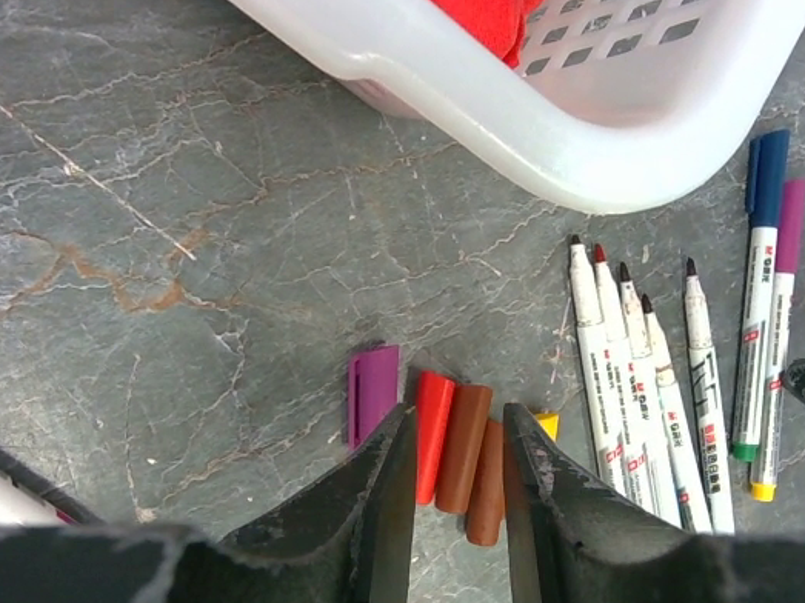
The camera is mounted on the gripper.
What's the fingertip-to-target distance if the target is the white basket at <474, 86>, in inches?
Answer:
3.3 inches.
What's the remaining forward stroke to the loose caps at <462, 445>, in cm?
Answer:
1.5 centimetres.
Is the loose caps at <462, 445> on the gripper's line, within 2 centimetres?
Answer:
Nope.
